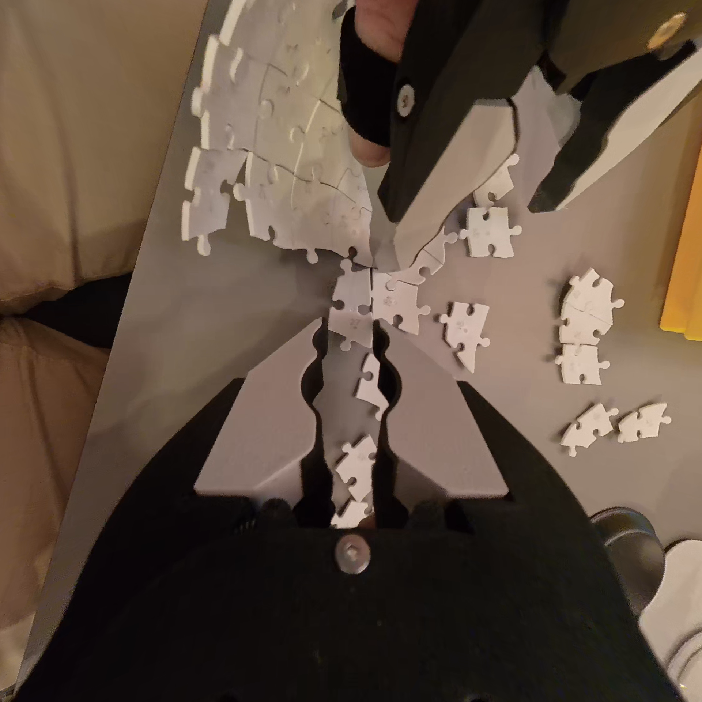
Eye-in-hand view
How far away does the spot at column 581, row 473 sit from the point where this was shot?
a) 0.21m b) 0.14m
a)
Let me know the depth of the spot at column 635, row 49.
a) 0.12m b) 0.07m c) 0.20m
b)
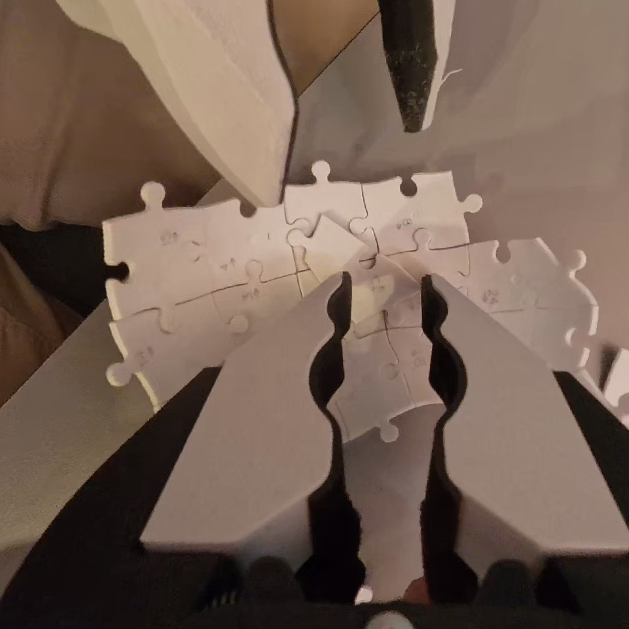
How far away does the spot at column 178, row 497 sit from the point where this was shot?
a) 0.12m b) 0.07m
b)
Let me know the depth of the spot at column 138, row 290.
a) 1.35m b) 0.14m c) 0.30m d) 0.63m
b)
